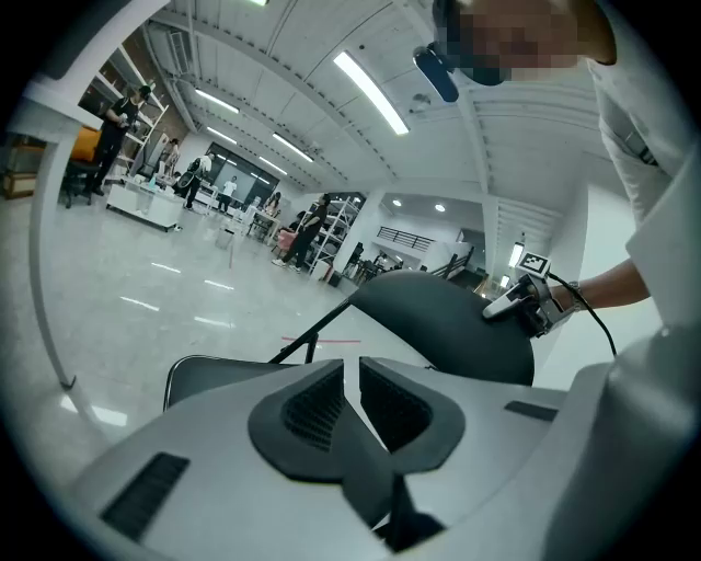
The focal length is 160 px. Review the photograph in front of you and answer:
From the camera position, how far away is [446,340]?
0.895 ft

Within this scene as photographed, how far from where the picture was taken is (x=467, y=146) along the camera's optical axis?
1.641 meters

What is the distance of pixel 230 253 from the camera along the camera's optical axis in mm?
2076

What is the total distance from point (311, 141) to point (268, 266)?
3.356 meters

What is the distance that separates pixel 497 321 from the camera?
25.4 cm

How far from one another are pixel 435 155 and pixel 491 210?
52.97 inches

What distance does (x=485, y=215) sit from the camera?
2.437 m

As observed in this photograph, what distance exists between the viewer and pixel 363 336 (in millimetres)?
1883

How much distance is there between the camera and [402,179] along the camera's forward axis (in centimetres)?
329.2

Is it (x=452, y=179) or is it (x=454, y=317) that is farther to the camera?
(x=452, y=179)

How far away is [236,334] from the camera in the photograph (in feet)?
2.809

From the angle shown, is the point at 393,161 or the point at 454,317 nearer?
the point at 454,317

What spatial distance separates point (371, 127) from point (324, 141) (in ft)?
4.988

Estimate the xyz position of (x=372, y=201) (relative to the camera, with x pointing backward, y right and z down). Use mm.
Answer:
(-3739, 499, -1842)

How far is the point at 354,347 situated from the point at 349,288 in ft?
6.837

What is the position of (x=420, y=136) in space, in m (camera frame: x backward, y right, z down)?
(-1.949, 1.029, -2.148)

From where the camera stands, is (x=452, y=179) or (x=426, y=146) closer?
(x=426, y=146)

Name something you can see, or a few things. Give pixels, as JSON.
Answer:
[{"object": "seat", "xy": [207, 379]}]
